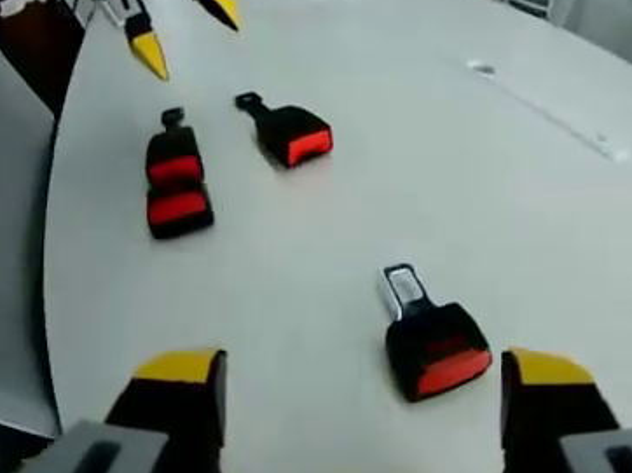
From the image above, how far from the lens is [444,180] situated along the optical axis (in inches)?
12.03

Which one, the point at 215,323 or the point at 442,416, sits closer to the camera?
the point at 442,416

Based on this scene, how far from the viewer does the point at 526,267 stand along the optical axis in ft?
0.79

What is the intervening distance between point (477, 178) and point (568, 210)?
0.09m

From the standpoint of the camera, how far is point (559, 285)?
0.740ft

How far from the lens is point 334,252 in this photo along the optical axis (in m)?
0.26

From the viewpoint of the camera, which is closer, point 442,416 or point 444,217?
point 442,416

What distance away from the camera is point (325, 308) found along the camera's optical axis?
9.01 inches

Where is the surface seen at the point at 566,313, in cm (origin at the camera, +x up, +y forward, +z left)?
(-5.9, 21.0, -17.1)

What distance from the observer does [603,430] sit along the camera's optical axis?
0.06 meters

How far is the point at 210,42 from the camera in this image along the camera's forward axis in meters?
0.57

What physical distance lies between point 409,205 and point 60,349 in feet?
0.94

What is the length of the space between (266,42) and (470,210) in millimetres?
460

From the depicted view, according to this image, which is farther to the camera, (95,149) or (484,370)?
(95,149)

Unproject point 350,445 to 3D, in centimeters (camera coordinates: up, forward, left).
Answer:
(-11.1, 17.1, -1.5)

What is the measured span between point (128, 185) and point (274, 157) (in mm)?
143

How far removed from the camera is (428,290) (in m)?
0.23

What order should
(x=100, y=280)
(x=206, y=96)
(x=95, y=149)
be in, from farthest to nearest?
(x=206, y=96) → (x=95, y=149) → (x=100, y=280)

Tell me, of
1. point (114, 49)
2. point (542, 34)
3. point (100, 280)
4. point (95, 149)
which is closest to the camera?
point (100, 280)

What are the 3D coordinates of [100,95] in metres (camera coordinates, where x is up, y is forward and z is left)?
(0.198, 0.453, 0.328)

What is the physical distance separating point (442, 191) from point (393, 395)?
17.8 cm

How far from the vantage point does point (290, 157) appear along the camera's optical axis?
311mm

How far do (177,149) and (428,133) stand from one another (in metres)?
0.25
